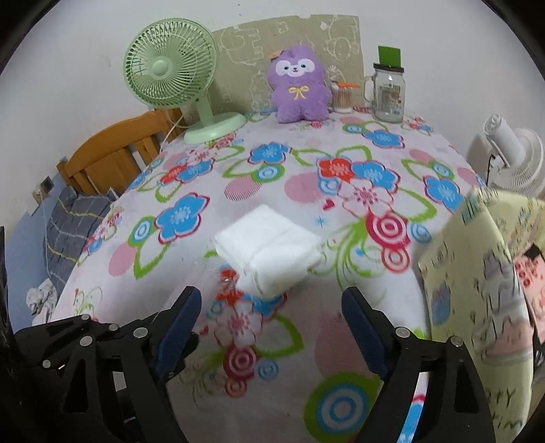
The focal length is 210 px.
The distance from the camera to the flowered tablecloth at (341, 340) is 5.3 inches.
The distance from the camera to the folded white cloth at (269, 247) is 6.7 inches.
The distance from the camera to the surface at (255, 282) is 6.1 inches.
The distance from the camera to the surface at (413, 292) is 5.7 inches.
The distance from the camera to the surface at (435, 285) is 4.6 inches.
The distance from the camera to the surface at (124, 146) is 24.5 inches.
